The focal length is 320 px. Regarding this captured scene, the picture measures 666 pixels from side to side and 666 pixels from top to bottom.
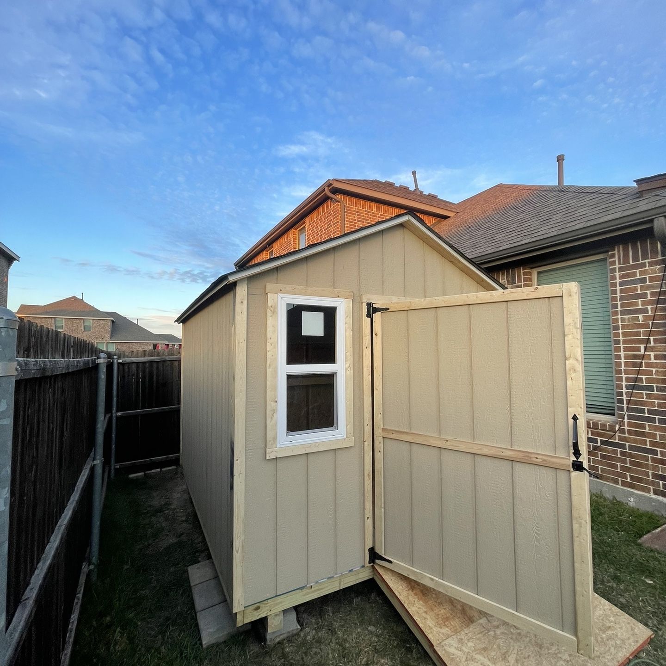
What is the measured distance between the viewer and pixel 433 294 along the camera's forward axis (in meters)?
3.28

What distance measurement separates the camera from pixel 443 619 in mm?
2311

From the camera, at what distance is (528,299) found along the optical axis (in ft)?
7.08

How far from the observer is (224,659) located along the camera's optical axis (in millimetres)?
2266

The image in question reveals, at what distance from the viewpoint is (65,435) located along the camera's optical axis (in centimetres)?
229

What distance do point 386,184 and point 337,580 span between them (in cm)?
1007

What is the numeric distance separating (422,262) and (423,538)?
8.04 ft

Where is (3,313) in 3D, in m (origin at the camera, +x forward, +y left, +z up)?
(0.96, 0.98, 0.06)

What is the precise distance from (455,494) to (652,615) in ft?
6.03

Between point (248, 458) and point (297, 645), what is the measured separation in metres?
1.43

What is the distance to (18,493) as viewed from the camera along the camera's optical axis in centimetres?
134

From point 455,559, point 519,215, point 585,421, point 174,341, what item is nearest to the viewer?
point 585,421

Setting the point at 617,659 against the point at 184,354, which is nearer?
the point at 617,659

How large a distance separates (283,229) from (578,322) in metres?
9.03

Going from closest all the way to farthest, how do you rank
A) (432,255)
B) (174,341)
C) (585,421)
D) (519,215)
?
(585,421) → (432,255) → (519,215) → (174,341)

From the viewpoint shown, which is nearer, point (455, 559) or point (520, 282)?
point (455, 559)

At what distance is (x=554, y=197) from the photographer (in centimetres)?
671

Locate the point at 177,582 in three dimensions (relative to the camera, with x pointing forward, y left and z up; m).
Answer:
(3.09, 1.49, -2.39)

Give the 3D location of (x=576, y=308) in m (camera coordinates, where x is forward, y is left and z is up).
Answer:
(1.98, -1.50, 0.15)

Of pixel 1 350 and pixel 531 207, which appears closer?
pixel 1 350

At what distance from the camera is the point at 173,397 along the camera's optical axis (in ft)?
21.8

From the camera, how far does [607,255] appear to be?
428 centimetres

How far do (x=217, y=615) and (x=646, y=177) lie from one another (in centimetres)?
708
